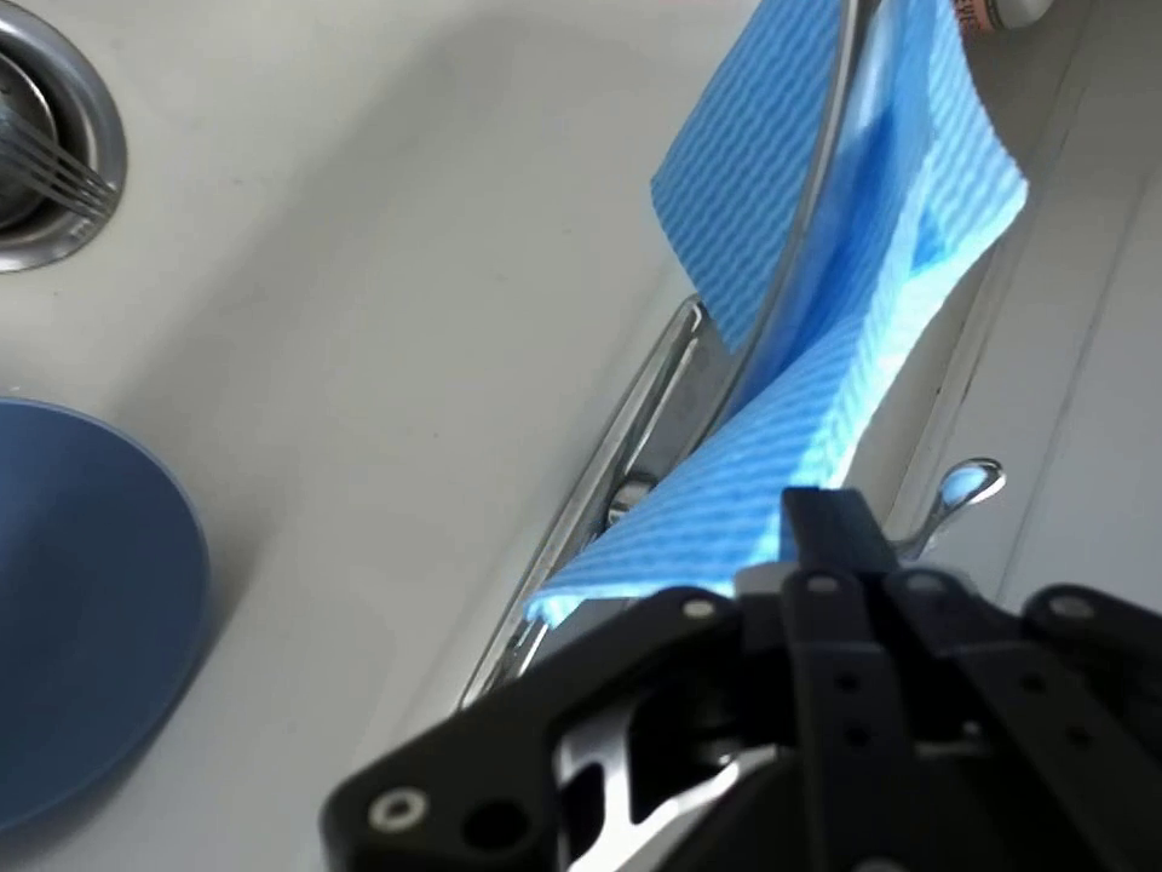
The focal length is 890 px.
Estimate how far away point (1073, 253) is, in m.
0.547
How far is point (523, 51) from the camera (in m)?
0.535
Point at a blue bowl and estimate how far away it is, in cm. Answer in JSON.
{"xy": [30, 606], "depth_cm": 39.0}
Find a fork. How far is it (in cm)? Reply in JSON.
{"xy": [23, 150], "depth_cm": 38.7}
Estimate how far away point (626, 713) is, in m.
0.102
